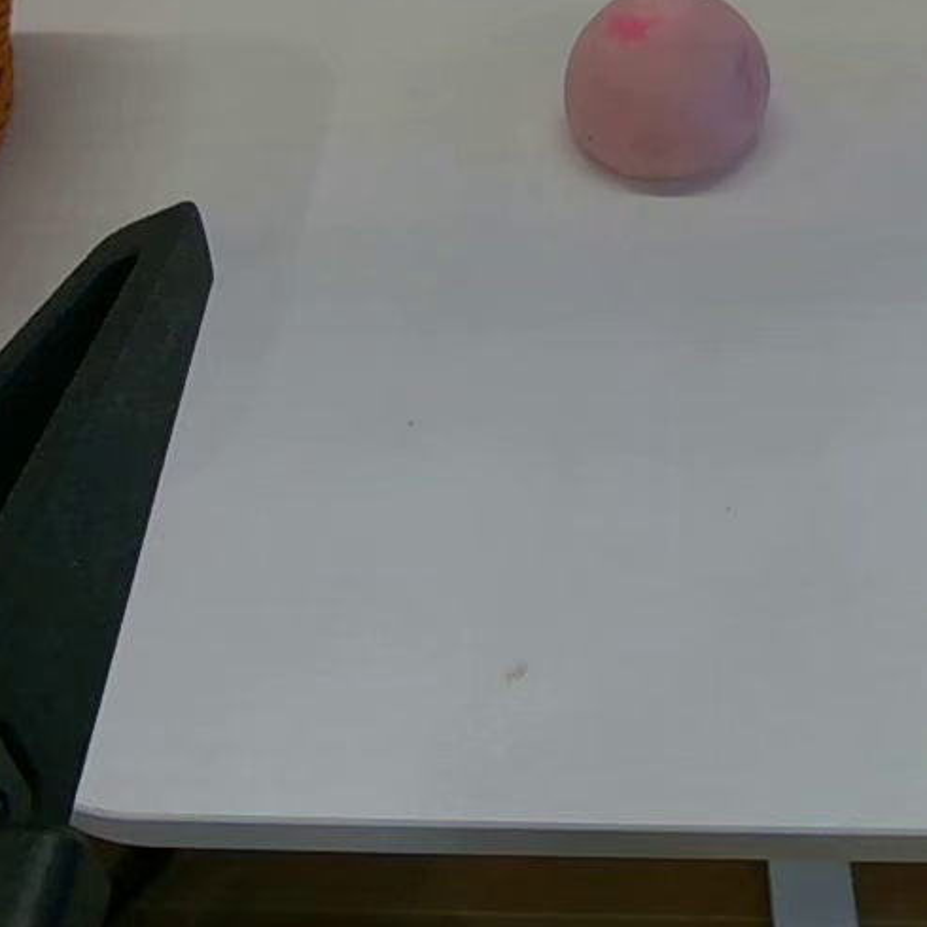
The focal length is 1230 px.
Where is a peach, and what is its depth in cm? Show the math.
Pixel: (666, 86)
Endpoints: (569, 56), (765, 121)
Apparent span = √((765 − 569)² + (121 − 56)²) = 206 px
Physical span ≈ 6.1 cm
Depth = focal length × physical span / apparent span = 1230 × 6.1 / 206 = 36.4 cm
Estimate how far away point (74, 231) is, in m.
0.355
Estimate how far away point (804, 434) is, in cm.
30.2
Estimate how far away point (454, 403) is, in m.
0.309
